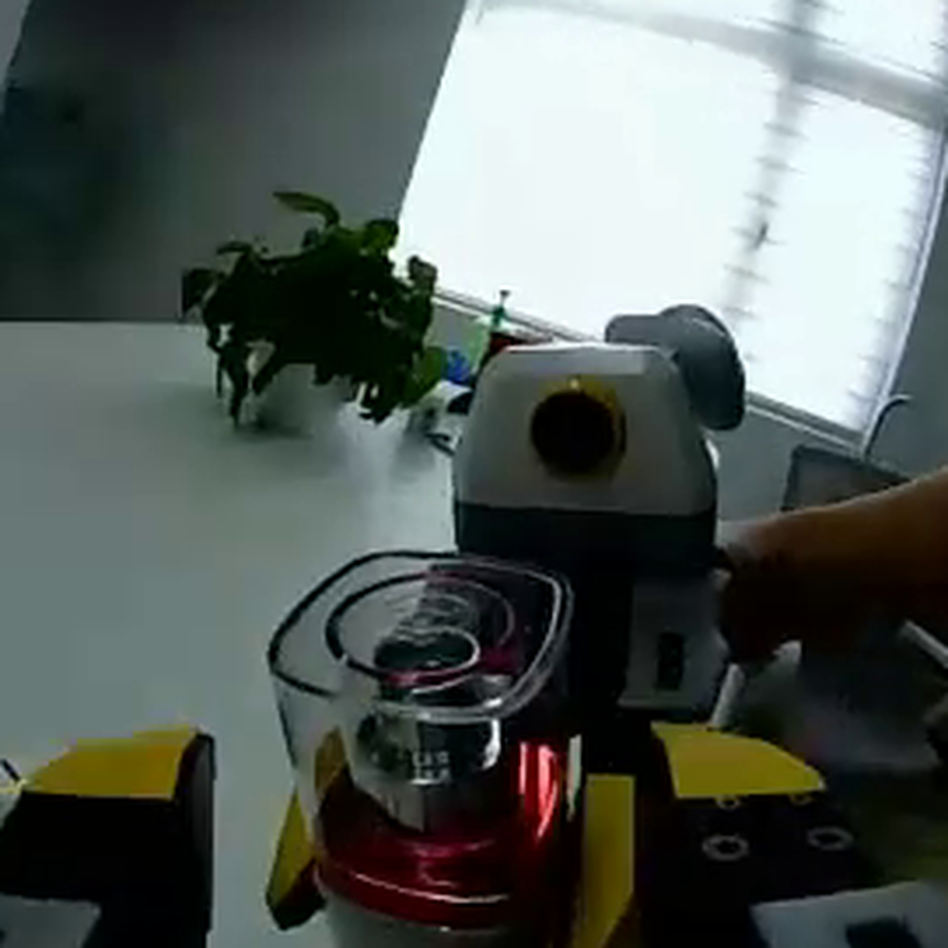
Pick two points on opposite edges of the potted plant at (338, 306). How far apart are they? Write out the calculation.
Physical span ≈ 36.8 cm
Endpoints: (183, 306), (432, 306)
Span in the image = 432 − 183 = 249 px
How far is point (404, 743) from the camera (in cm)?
9.8
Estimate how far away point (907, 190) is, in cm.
201.1
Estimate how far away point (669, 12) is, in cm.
226.3
